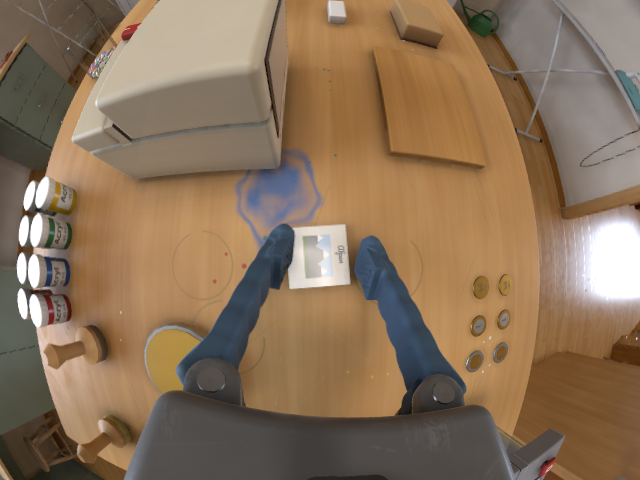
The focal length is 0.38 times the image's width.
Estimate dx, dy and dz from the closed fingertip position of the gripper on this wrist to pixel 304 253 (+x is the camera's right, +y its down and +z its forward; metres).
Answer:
(-0.017, 0.003, 0.020)

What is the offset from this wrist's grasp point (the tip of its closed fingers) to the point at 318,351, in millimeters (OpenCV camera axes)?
(-6, 87, 14)

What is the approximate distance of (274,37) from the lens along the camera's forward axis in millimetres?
106

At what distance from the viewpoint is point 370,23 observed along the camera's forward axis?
0.806 ft

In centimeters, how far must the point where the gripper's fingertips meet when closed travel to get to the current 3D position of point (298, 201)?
5.5

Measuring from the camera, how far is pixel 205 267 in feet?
0.632

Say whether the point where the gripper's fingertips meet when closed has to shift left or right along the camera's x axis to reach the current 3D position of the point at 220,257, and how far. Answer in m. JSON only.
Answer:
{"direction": "left", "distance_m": 0.090}

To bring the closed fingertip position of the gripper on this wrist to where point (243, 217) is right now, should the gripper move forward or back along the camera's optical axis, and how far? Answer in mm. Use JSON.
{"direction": "forward", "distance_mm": 23}

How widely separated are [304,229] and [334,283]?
5.1cm

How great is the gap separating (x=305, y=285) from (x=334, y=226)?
55mm

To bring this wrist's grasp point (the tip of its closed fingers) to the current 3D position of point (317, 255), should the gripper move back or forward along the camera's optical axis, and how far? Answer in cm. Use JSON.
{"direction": "forward", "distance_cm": 2.1}

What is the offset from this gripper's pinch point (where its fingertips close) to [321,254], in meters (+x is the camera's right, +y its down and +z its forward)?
(-0.003, 0.004, 0.021)

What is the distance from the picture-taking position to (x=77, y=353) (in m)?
0.133

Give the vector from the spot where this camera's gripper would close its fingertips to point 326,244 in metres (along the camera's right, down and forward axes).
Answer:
(0.001, -0.004, 0.022)

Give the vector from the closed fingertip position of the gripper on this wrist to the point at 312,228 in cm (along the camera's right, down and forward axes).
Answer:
(-1.0, -1.7, 2.3)

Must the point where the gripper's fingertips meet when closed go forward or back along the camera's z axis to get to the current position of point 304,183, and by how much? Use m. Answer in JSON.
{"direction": "forward", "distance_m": 0.030}

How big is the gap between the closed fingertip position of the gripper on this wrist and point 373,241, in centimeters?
3.6

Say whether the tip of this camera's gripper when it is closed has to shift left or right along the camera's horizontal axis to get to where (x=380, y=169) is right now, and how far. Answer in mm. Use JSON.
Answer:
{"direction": "right", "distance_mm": 52}

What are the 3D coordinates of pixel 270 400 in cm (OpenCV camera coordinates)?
(-4.5, 14.5, 18.2)

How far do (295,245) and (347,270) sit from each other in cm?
4.8
